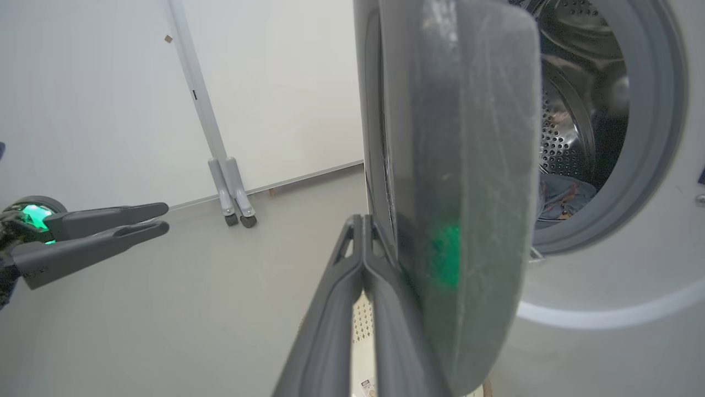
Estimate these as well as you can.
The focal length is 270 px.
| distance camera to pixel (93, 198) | 105 cm |
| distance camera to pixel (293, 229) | 105 cm |
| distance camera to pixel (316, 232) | 101 cm |
